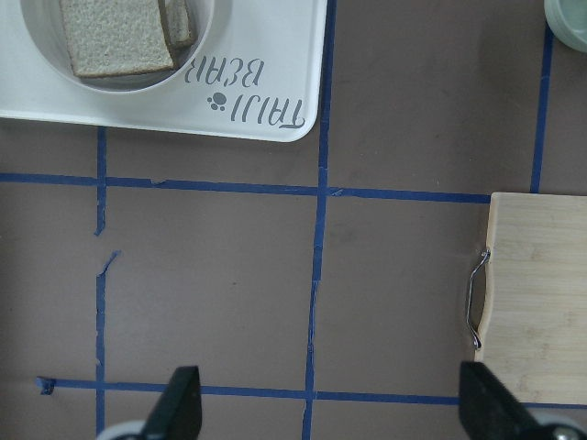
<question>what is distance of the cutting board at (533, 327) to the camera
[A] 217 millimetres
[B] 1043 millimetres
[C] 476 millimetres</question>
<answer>[C]</answer>
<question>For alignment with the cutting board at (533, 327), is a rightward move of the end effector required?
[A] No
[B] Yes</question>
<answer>[B]</answer>
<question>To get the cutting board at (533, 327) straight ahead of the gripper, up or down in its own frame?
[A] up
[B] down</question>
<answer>[B]</answer>
